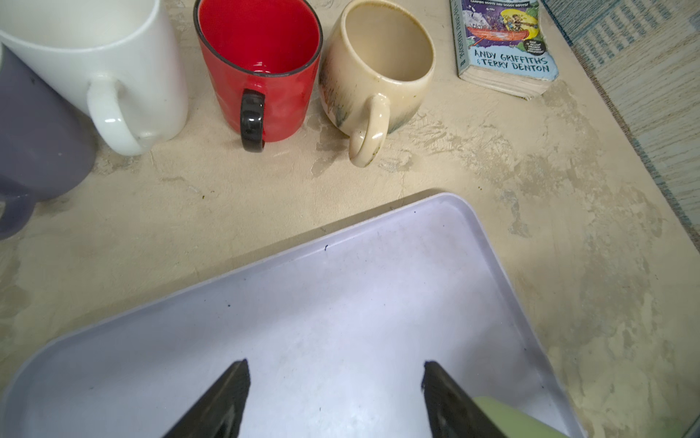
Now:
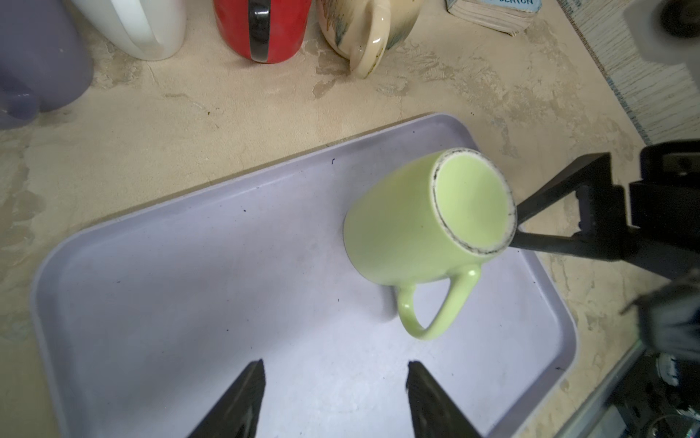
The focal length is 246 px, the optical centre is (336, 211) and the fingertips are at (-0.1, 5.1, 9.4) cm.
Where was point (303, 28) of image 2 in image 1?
[304, 111]
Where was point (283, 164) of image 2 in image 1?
[272, 257]
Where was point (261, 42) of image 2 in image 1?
[255, 142]
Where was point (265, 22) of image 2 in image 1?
[258, 127]
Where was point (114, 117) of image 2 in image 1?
[110, 204]
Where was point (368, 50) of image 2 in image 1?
[366, 144]
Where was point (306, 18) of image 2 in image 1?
[307, 103]
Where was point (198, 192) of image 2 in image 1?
[182, 291]
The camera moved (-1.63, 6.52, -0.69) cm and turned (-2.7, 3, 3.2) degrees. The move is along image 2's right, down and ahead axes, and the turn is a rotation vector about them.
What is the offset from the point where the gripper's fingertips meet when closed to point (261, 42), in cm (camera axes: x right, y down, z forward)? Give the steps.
Same point in image 1: (255, 142)
Lens distortion: small
Without the rotation = (255, 142) rotated by (2.7, -3, -3.2) degrees = (235, 133)
Parallax in y = 133 − 42 = 91 px
Pixels from centre = 133 − 211 = -78 px
Depth = (focal length × move down − pixels from centre × move ahead) ÷ parallax = (246 × 6.52 − (-78) × (-0.69)) ÷ 91 = (1603.92 − 53.82) ÷ 91 = 1550.1 ÷ 91 = 17.0 cm
Right of the camera ≈ -5.1 cm
Down from the camera ≈ -10.9 cm
Offset = (right, down, depth) − fingertips = (-5.1, -10.9, 17.0) − (-0.1, 5.1, 9.4) = (-5.0, -16.0, 7.6) cm
Would closing now pinch that exact spot? no
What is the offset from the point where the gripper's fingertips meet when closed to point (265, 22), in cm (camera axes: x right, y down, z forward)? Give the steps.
Same point in image 1: (258, 127)
Lens distortion: small
Without the rotation = (258, 127) rotated by (2.7, -3, -3.2) degrees = (237, 117)
Parallax in y = 117 − 22 = 95 px
Pixels from centre = 117 − 211 = -94 px
Depth = (focal length × move down − pixels from centre × move ahead) ÷ parallax = (246 × 6.52 − (-94) × (-0.69)) ÷ 95 = (1603.92 − 64.86) ÷ 95 = 1539.06 ÷ 95 = 16.2 cm
Right of the camera ≈ -4.6 cm
Down from the camera ≈ -11.7 cm
Offset = (right, down, depth) − fingertips = (-4.6, -11.7, 16.2) − (-0.1, 5.1, 9.4) = (-4.5, -16.8, 6.8) cm
Would closing now pinch that exact spot? no
